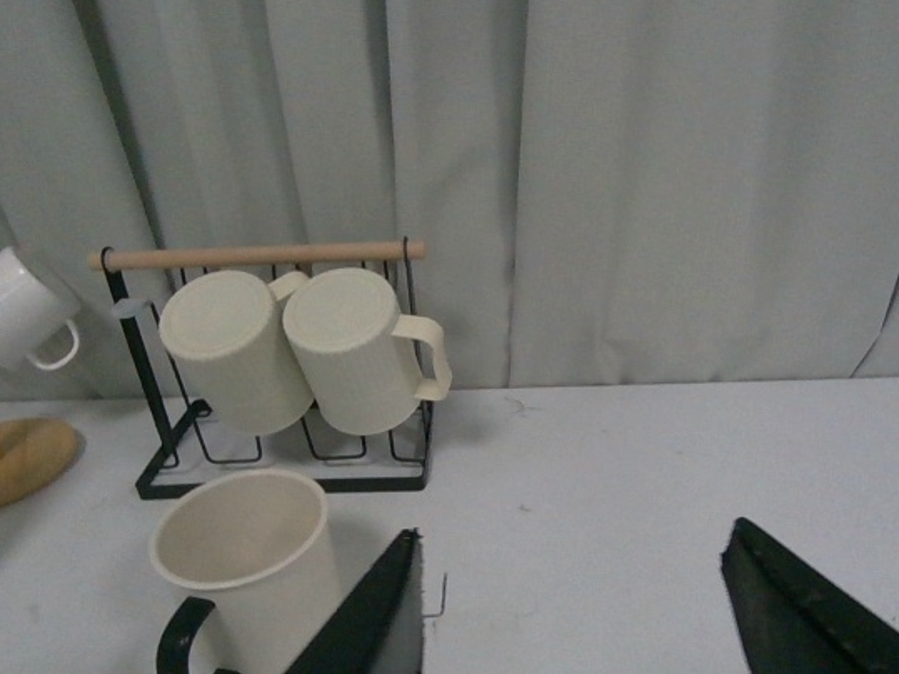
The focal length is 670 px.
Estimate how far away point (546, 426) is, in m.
0.596
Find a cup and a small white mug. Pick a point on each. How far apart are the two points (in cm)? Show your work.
Cup: at (349, 334), depth ~ 42.0 cm
Small white mug: at (9, 312), depth ~ 48.6 cm
Difference in the image plane ~ 26.7 cm
Depth difference = 48.6 - 42.0 = 6.6 cm
Total distance = sqrt(difference in the image plane**2 + depth difference**2) = sqrt(26.7**2 + 6.6**2) = 27.5 cm
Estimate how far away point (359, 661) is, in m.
0.075
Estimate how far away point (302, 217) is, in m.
0.527
